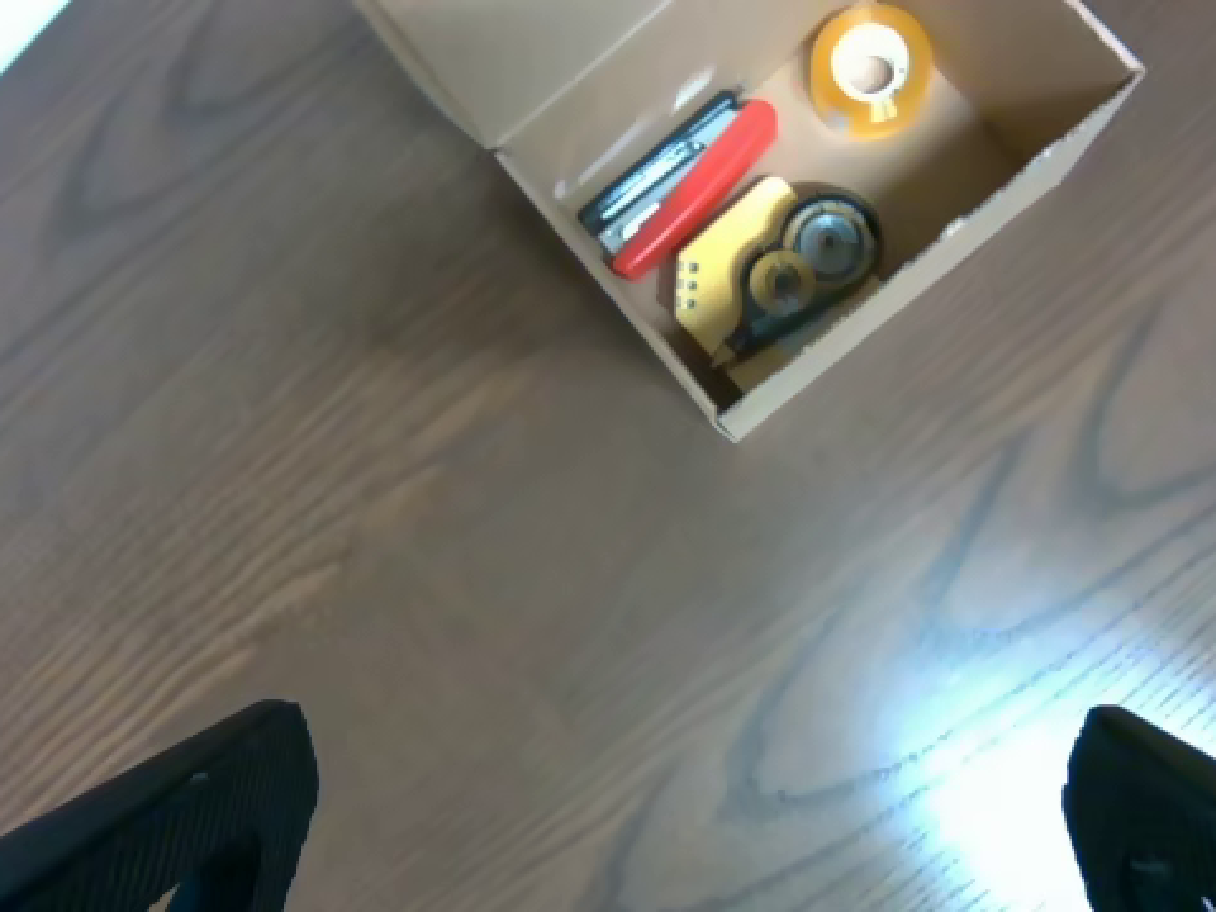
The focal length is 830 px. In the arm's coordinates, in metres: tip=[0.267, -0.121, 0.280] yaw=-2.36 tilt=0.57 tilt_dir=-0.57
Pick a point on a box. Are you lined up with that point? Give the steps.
Box: pixel (566, 77)
Going straight down, the gripper lands at: (768, 593)
Offset right in the picture ≈ -0.070 m
Offset up in the picture ≈ 0.196 m
Picture right, in the arm's axes = (cos(yaw), sin(yaw)) = (cos(-2.36), sin(-2.36)) = (-0.710, -0.704)
Picture up, in the arm's axes = (-sin(yaw), cos(yaw)) = (0.704, -0.710)
Move = offset right · picture right + offset up · picture up = -0.070 · (-0.710, -0.704) + 0.196 · (0.704, -0.710) = (0.188, -0.090) m
New position = tip + move = (0.267, -0.121) + (0.188, -0.090) = (0.455, -0.211) m
Distance to move = √(0.188² + (-0.090)²) = 0.208 m
Lined up (within 0.02 m)? 0.208 ≥ 0.02, so no
